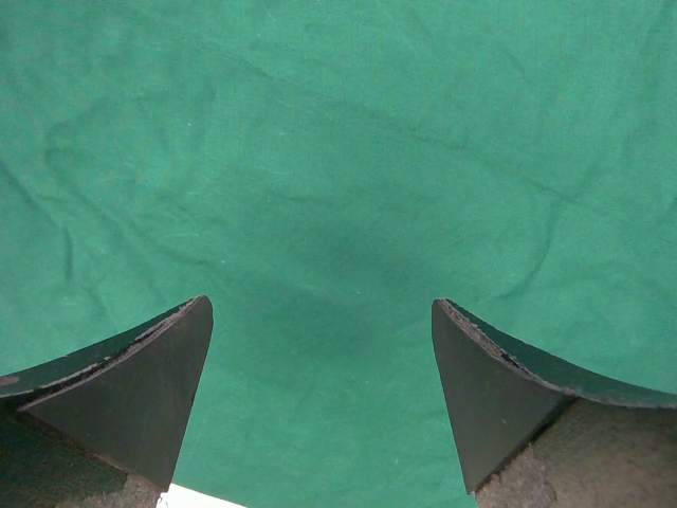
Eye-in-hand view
the depth at the spot at pixel column 222, row 160?
(A) 385 millimetres
(B) 186 millimetres
(C) 268 millimetres
(C) 268 millimetres
Tell me the distance between the spot at pixel column 80, row 409 and the spot at pixel column 242, row 407.
(A) 235 millimetres
(B) 129 millimetres
(A) 235 millimetres
which is nearer, the spot at pixel column 242, row 90 or the spot at pixel column 599, row 414
(A) the spot at pixel column 599, row 414
(B) the spot at pixel column 242, row 90
(A) the spot at pixel column 599, row 414
